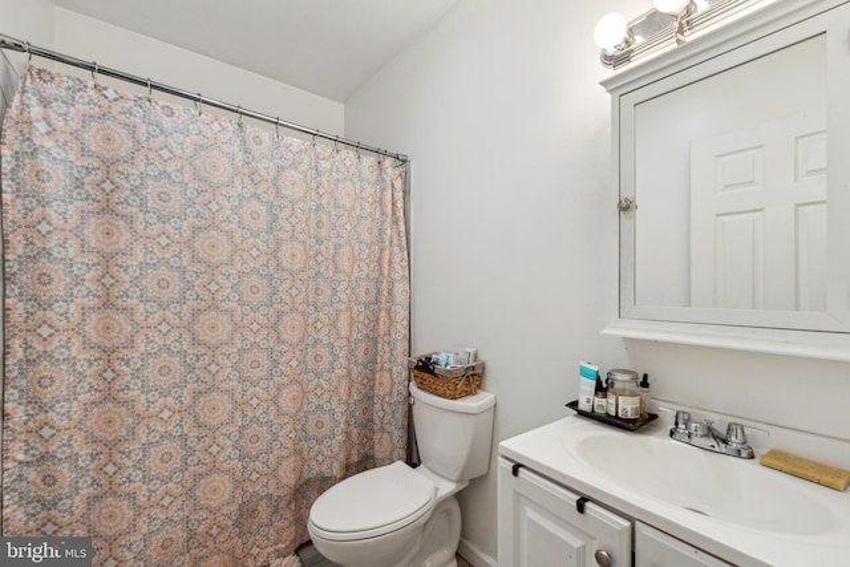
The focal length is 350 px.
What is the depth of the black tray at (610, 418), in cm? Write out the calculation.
Edge pixels: (565, 405), (655, 420)
Physical size ≈ 24.8 cm
Size in the image = √((655 - 565)² + (420 - 405)²) = 91 px
Depth = focal length · physical size / size in the image = 350 · 24.8 / 91 = 95.4 cm
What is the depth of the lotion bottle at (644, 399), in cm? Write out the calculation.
Edge pixels: (643, 372), (645, 420)
Physical size ≈ 13.6 cm
Size in the image = √((645 - 643)² + (420 - 372)²) = 48 px
Depth = focal length · physical size / size in the image = 350 · 13.6 / 48 = 99.2 cm
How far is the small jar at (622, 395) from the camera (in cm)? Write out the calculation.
Edge pixels: (624, 369), (624, 420)
Physical size ≈ 14.1 cm
Size in the image = 420 - 369 = 51 px
Depth = focal length · physical size / size in the image = 350 · 14.1 / 51 = 96.8 cm
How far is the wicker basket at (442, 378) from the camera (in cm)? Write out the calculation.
Edge pixels: (409, 369), (482, 383)
Physical size ≈ 30.4 cm
Size in the image = √((482 - 409)² + (383 - 369)²) = 74 px
Depth = focal length · physical size / size in the image = 350 · 30.4 / 74 = 143.8 cm
